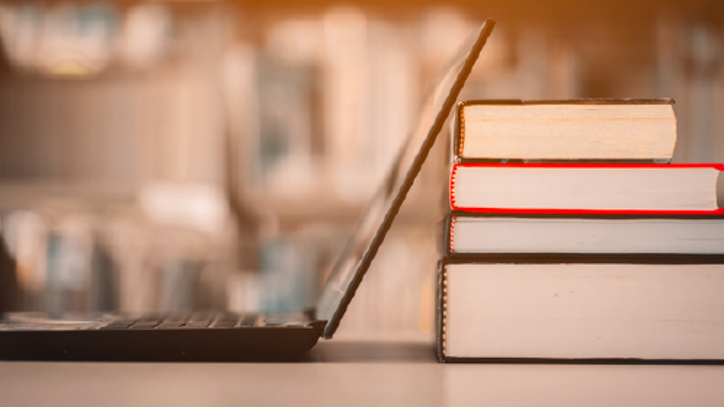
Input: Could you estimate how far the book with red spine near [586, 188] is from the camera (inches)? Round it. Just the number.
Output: 20
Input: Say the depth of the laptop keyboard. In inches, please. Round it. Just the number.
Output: 22
